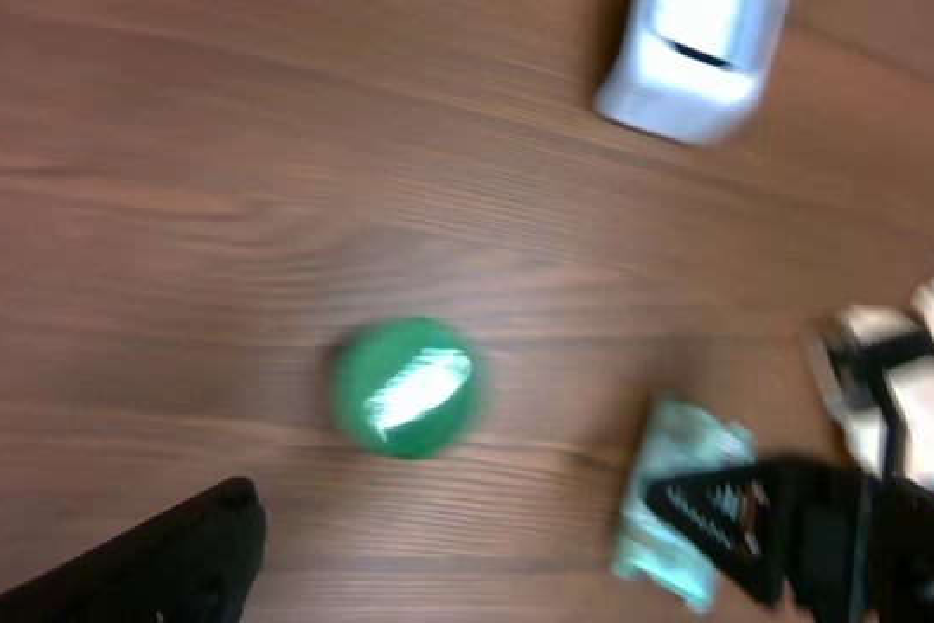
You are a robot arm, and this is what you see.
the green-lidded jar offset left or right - 59 millimeters to the left.
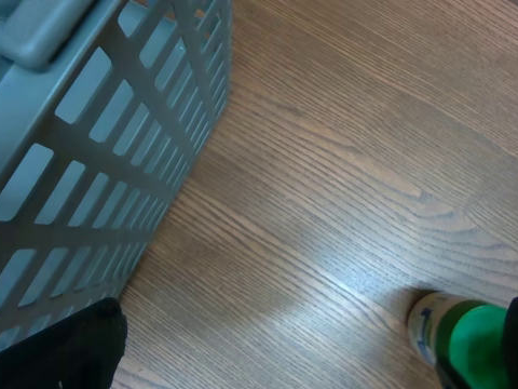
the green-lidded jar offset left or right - 118 millimeters to the right.
